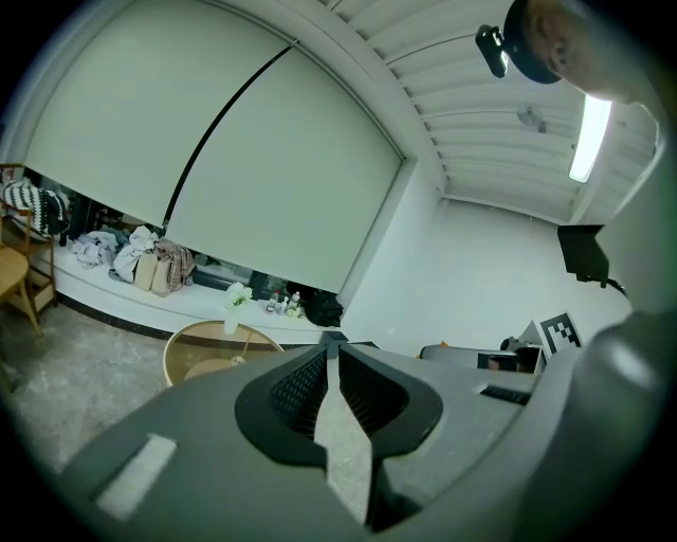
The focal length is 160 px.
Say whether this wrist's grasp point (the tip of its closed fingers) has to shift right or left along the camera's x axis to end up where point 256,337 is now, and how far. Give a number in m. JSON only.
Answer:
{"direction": "left", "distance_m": 0.515}

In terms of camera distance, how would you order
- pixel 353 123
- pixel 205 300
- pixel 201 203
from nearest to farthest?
pixel 201 203 → pixel 205 300 → pixel 353 123

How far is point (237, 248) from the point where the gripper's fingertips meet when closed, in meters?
1.277

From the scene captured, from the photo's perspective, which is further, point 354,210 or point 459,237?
point 459,237

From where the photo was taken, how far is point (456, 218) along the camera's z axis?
2.134 metres

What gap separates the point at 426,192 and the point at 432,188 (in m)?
0.204

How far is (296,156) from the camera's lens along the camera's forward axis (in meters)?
1.113

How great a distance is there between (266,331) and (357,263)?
1.207 meters

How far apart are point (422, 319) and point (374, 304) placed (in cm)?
77.5

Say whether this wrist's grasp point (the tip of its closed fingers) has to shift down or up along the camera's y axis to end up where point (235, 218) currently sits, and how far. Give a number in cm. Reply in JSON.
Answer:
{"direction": "up", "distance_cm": 41.7}

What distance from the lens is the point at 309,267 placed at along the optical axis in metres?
1.546

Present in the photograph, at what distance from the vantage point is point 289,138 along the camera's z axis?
102.2cm

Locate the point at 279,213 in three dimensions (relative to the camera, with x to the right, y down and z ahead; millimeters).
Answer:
(-459, -444, 1212)

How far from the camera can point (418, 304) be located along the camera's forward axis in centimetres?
219.6

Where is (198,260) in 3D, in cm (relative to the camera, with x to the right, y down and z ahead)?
(-128.4, -6.7, 121.3)

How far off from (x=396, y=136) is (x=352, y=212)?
3.642 ft

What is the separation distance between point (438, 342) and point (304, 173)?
8.360 ft

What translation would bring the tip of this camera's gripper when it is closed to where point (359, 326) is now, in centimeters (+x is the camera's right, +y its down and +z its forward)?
(29.1, 72.7, 193.9)

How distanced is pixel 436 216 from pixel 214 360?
10.555ft

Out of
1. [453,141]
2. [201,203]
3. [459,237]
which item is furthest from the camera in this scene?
[459,237]

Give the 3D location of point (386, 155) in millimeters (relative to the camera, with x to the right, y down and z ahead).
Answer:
(592, -1344, 1620)

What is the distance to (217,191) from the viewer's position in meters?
0.892

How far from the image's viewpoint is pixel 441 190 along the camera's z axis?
2.169m

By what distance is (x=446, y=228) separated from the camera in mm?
2199

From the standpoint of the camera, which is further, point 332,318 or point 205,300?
point 332,318

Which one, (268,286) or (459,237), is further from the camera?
(459,237)

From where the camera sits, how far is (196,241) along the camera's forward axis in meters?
0.914
